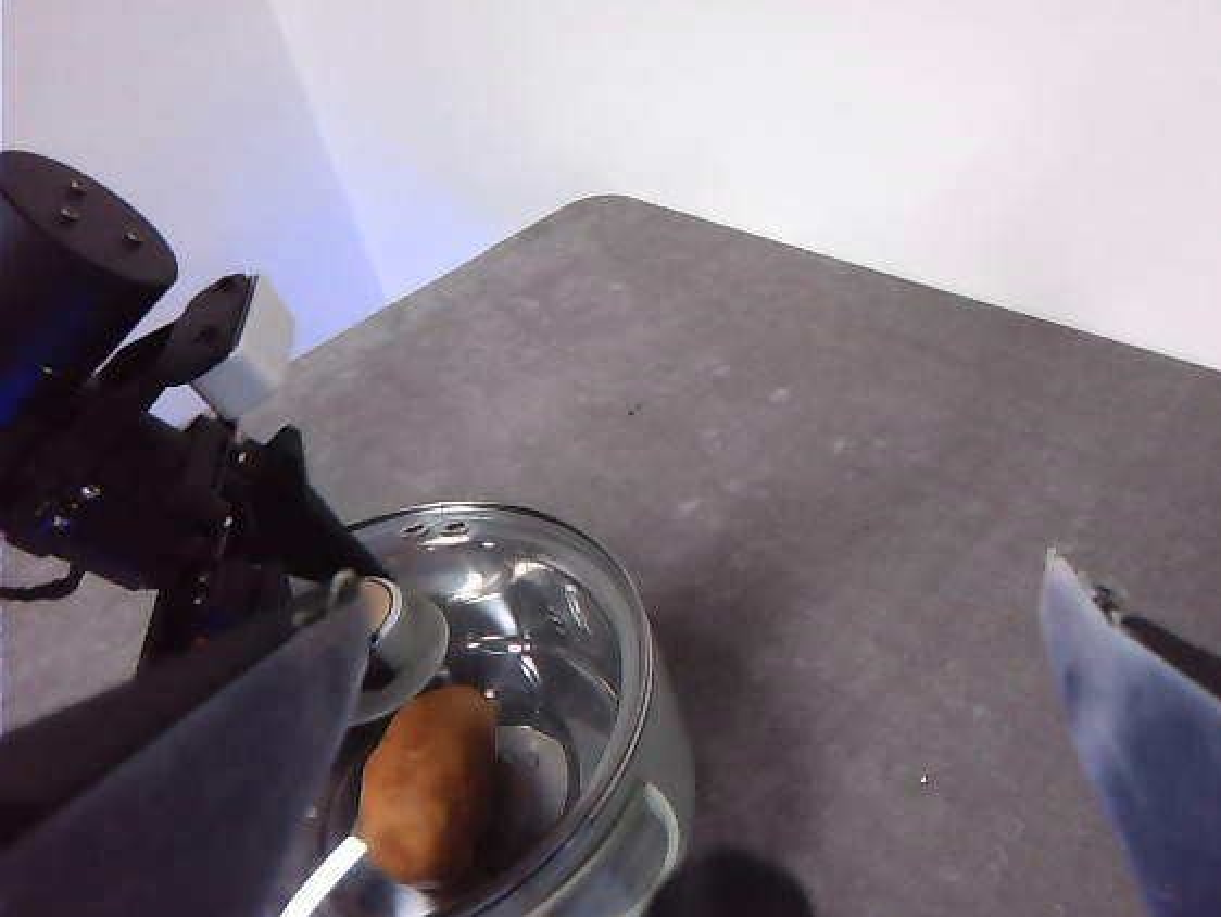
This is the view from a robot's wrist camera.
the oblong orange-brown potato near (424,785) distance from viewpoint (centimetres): 44.2
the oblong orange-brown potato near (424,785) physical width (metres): 0.060
